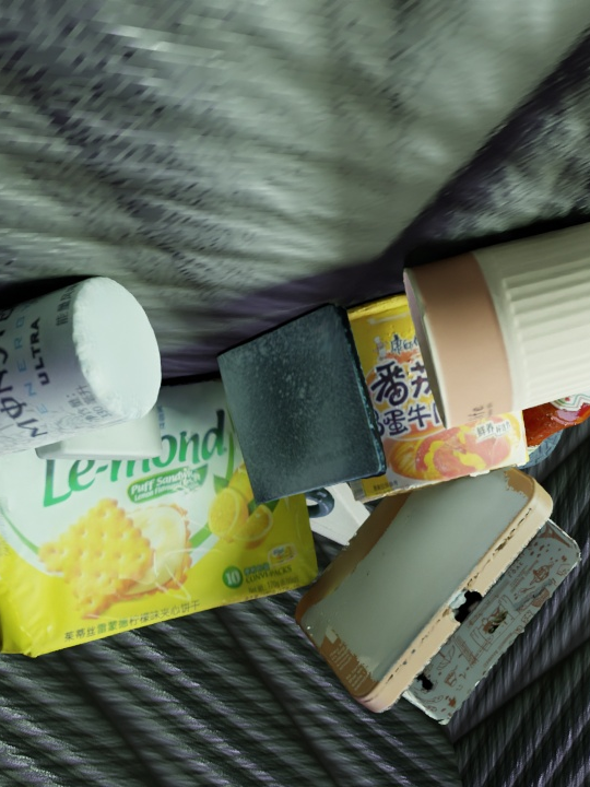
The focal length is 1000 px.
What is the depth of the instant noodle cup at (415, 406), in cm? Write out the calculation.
Edges: (400, 295), (400, 491)
Actual size ≈ 12.1 cm
Apparent size = 491 - 295 = 196 px
Depth = focal length × actual size / apparent size = 1000 × 12.1 / 196 = 61.7 cm
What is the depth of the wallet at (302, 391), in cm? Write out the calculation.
Edges: (278, 326), (322, 488)
Actual size ≈ 9.8 cm
Apparent size = √((322 - 278)² + (488 - 326)²) = 168 px
Depth = focal length × actual size / apparent size = 1000 × 9.8 / 168 = 58.3 cm
